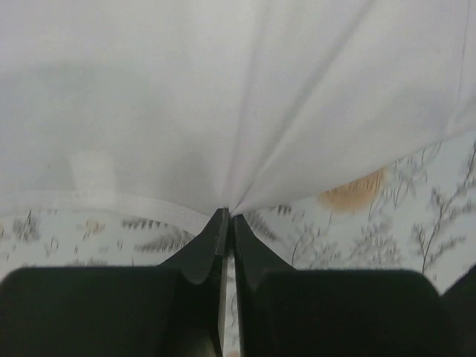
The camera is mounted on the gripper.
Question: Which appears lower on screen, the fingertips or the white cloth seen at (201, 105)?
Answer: the fingertips

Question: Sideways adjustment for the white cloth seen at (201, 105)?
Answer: 0.015m to the left

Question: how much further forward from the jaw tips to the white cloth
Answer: 0.045m

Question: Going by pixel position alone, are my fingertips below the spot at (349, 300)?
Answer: no

